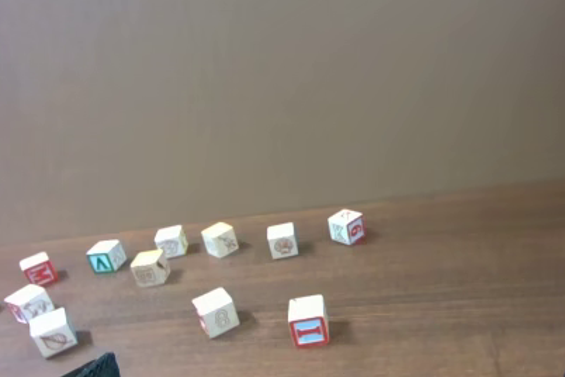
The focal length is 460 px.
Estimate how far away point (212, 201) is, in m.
0.655
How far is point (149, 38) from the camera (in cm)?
56.3
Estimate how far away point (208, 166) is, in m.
0.632
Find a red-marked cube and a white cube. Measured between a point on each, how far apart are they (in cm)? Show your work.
Red-marked cube: at (308, 320), depth ≈ 37.4 cm
White cube: at (214, 305), depth ≈ 41.0 cm
Difference in the image plane ≈ 8.7 cm
Depth difference = 41.0 - 37.4 = 3.6 cm
Straight-line distance = sqrt(difference in the image plane^2 + depth difference^2) = sqrt(8.7^2 + 3.6^2) = 9.4 cm
